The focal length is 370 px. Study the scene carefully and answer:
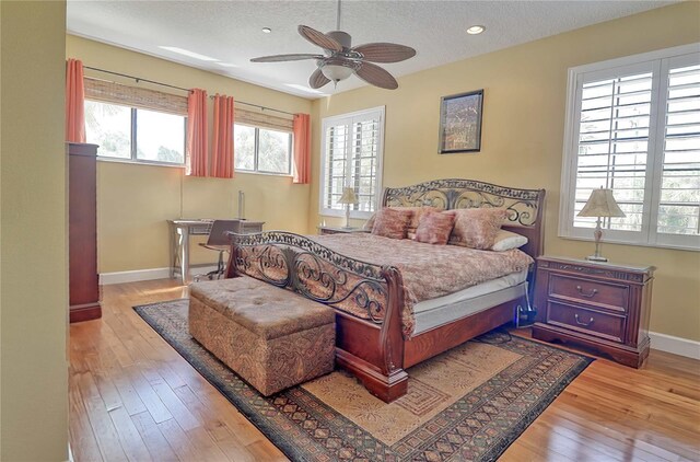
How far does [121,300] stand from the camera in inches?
159

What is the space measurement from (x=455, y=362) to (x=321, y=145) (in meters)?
4.61

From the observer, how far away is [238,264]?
357 centimetres

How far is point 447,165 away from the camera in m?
4.71

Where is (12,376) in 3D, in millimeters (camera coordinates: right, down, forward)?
(-1114, 478, 1226)

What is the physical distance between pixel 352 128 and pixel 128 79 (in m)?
3.07

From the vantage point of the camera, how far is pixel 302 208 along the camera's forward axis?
6648mm

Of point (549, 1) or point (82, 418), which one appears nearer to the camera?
point (82, 418)

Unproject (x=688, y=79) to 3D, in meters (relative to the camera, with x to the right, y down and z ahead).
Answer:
(2.76, -1.24, 3.03)

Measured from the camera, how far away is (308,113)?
259 inches

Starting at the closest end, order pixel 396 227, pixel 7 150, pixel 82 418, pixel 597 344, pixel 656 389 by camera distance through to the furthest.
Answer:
pixel 7 150, pixel 82 418, pixel 656 389, pixel 597 344, pixel 396 227

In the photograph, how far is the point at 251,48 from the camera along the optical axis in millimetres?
4375

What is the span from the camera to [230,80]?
5.47 meters

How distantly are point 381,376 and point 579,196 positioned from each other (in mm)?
2750

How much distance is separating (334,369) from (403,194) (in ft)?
10.2

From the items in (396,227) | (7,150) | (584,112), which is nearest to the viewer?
(7,150)

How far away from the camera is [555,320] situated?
3.21 meters

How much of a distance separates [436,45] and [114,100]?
3.86 meters

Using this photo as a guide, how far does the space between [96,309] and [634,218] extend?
4934 millimetres

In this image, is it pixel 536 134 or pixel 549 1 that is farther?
pixel 536 134

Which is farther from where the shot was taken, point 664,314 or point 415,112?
point 415,112

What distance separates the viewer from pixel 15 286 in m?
1.21

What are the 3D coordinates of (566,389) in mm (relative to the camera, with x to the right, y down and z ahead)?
(1410, 1032, 2424)
